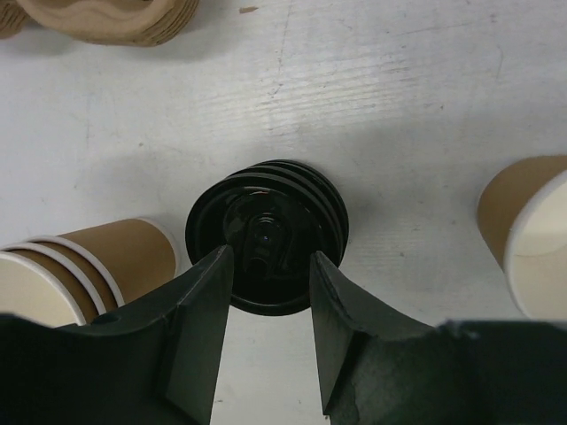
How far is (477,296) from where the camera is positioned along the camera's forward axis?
238 millimetres

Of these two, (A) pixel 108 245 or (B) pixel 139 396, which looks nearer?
(B) pixel 139 396

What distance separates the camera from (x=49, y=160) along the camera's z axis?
0.949ft

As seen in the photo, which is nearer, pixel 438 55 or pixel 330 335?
pixel 330 335

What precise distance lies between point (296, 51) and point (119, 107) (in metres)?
0.140

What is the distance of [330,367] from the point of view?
0.082 meters

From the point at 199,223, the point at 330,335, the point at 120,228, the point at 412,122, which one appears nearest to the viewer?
the point at 330,335

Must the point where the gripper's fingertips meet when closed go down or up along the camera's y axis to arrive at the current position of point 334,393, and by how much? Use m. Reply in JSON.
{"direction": "down", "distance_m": 0.024}

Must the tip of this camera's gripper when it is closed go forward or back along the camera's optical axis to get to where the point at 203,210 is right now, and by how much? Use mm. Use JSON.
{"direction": "forward", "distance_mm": 46}

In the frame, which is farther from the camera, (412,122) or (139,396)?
(412,122)

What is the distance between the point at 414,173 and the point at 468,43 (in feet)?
0.264

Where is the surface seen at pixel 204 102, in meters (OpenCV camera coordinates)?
(-0.055, -0.081, 0.247)

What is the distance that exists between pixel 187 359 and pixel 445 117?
0.204 m

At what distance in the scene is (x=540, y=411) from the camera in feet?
0.094

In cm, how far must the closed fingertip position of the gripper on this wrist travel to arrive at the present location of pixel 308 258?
5.9

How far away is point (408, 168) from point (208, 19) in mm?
166

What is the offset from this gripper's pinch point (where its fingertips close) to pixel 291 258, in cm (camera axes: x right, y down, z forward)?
(1.1, 0.8, 6.0)

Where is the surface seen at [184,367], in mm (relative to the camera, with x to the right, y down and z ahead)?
(-23, 36, 82)

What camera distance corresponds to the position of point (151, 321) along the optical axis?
0.072 metres

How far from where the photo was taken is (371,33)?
0.696 feet

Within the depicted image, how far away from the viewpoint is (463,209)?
0.740 feet

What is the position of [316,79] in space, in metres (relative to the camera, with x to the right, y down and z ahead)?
(0.023, -0.089, 0.226)

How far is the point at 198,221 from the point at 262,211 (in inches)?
1.48

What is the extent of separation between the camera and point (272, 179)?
18.3 cm

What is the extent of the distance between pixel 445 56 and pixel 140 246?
230 mm

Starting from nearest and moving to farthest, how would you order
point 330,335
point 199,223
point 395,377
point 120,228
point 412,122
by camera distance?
point 395,377, point 330,335, point 199,223, point 412,122, point 120,228

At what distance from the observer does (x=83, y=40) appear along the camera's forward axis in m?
0.199
